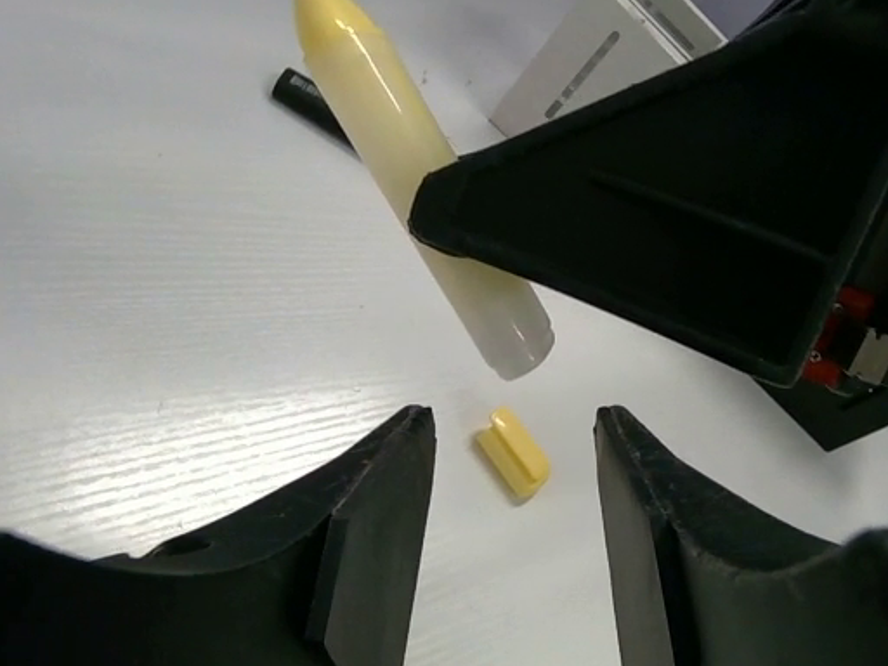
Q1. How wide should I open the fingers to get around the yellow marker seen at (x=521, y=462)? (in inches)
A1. 0.9

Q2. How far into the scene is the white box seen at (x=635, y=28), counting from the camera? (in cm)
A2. 42.3

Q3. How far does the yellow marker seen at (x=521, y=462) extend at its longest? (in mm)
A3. 40

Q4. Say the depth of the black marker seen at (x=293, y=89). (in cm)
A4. 37.8

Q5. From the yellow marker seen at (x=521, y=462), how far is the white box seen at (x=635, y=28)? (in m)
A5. 0.279

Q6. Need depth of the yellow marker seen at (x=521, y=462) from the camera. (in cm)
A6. 33.7

